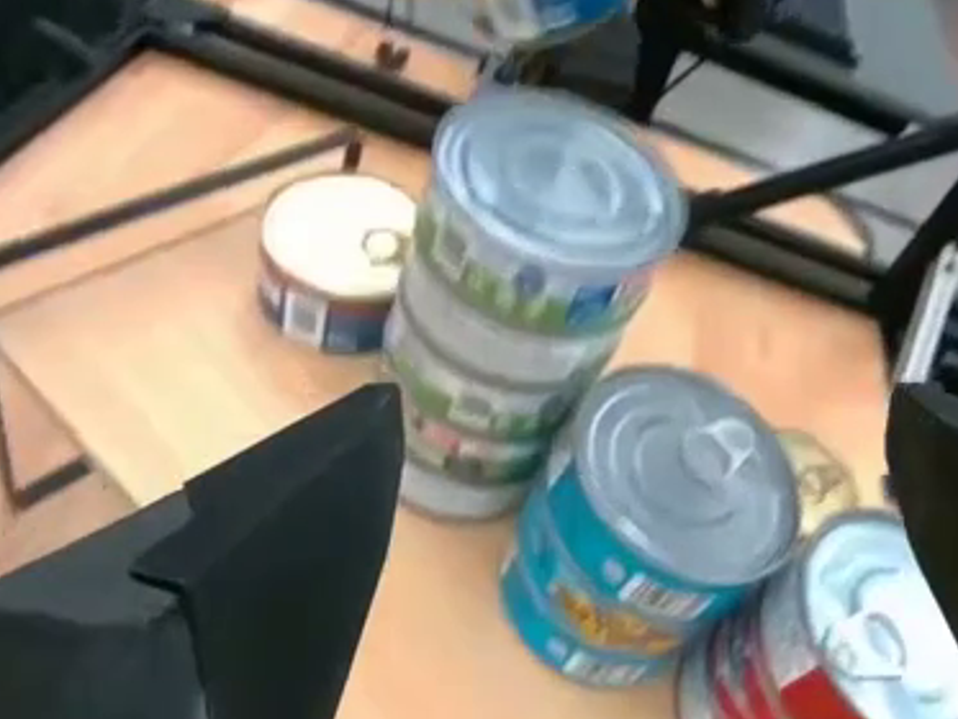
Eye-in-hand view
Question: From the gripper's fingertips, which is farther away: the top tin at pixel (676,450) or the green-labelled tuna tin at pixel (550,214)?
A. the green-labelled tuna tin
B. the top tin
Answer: B

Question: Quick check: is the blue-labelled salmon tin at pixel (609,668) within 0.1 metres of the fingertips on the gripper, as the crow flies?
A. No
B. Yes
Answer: A

